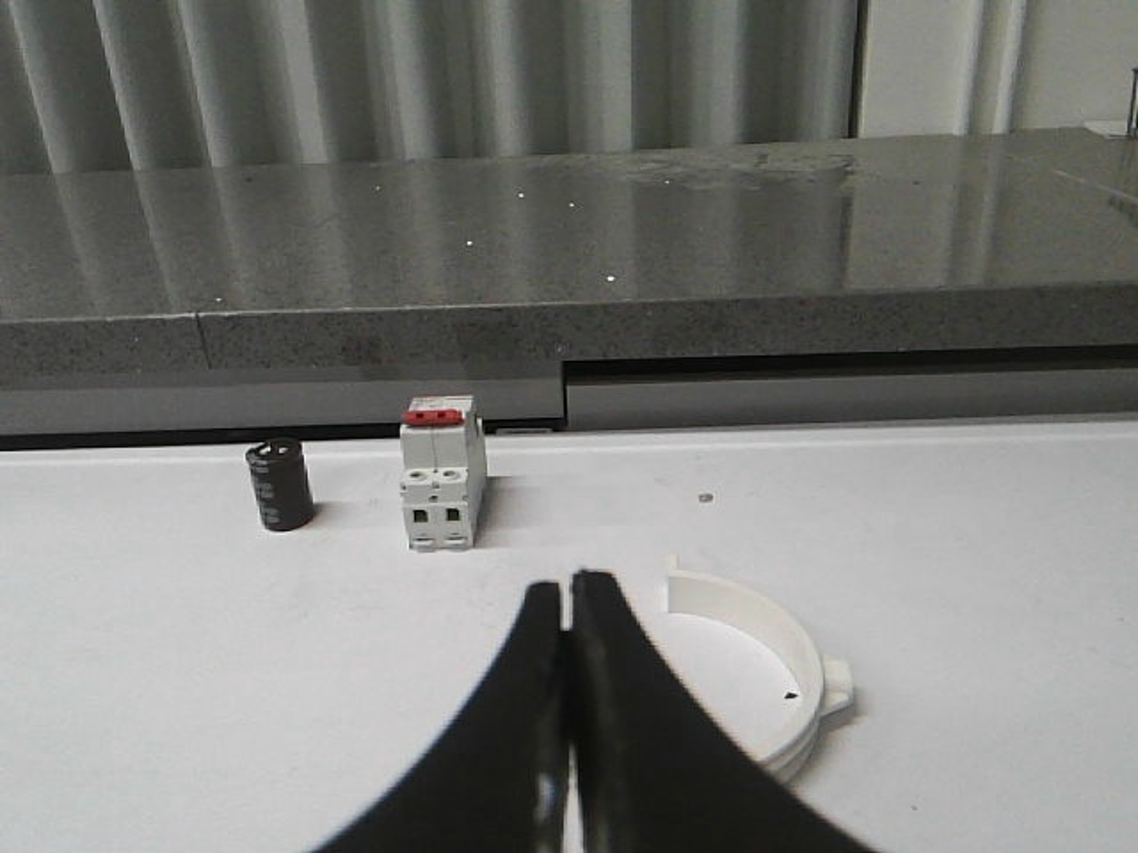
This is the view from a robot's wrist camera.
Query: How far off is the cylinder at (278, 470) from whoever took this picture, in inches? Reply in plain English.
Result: Along the camera's viewing axis, the cylinder at (278, 470) is 19.1 inches out.
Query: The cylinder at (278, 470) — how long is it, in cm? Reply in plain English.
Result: Lengthwise, the cylinder at (278, 470) comes in at around 5.2 centimeters.
